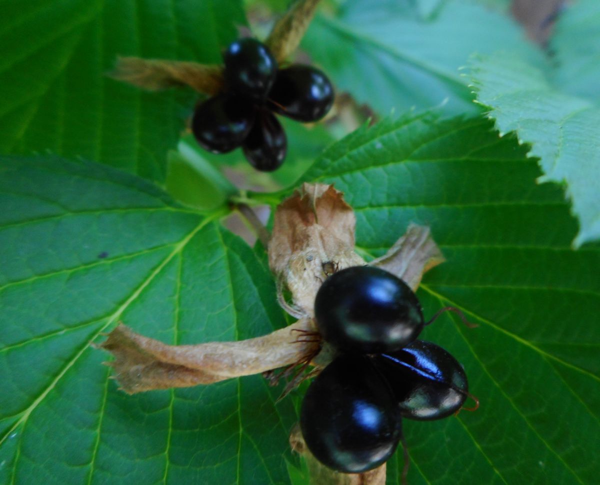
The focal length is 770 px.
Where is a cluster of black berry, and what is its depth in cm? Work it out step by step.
Pixel: (374, 370)
Endpoints: (361, 471), (384, 271)
Apparent span = √((384 − 361)² + (471 − 271)²) = 201 px
Real span ≈ 1.4 cm
Distance = focal length × real span / apparent span = 770 × 1.4 / 201 = 5.4 cm
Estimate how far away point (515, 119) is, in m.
0.06
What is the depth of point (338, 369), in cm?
5.5
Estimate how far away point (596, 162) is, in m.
0.06
